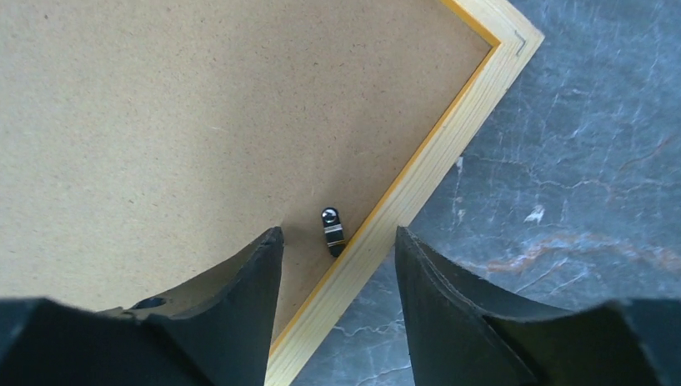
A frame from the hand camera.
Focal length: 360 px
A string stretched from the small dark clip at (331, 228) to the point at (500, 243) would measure 0.084 m.
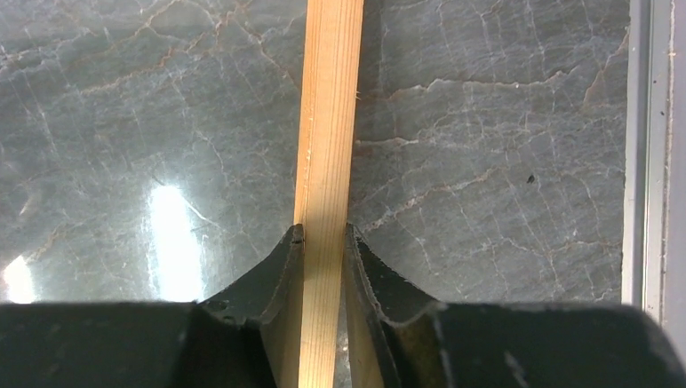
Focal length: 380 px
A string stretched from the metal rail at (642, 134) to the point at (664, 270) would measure 0.062 m.
